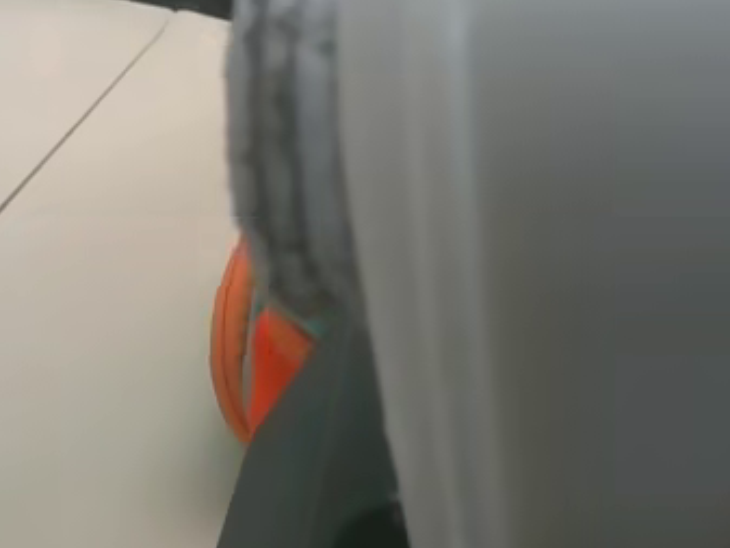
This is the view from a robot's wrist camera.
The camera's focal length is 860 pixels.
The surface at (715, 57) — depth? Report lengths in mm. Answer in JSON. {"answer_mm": 47}
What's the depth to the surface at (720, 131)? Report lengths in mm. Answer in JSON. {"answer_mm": 47}
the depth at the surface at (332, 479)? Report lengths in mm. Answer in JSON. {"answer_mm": 67}
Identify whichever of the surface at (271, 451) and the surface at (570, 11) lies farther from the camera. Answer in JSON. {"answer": "surface at (271, 451)"}
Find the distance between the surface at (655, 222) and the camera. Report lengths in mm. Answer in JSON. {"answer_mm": 49}
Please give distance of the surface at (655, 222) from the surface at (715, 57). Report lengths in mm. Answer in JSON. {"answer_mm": 10}
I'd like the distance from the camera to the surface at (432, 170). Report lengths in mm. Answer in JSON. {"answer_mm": 50}
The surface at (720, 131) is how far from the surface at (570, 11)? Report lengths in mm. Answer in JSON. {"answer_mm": 11}
